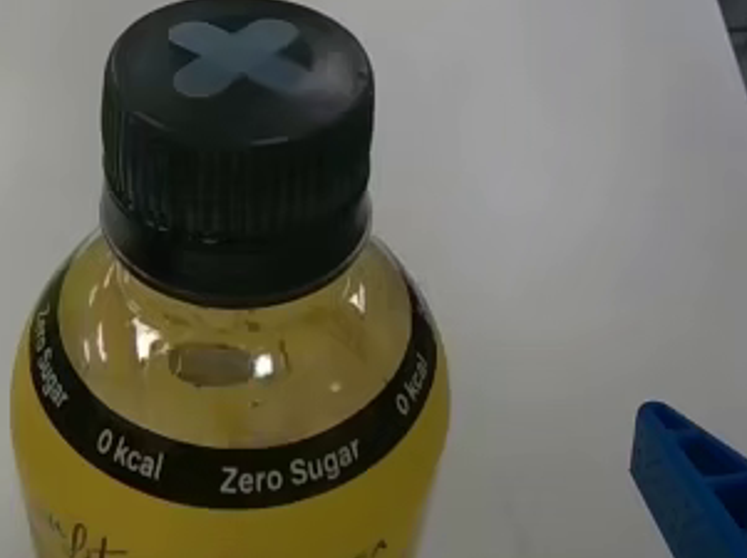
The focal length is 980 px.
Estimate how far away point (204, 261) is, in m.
0.105
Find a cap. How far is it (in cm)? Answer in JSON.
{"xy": [214, 147], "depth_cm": 9.7}
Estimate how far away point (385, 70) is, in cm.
46.8
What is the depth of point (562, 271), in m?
0.369
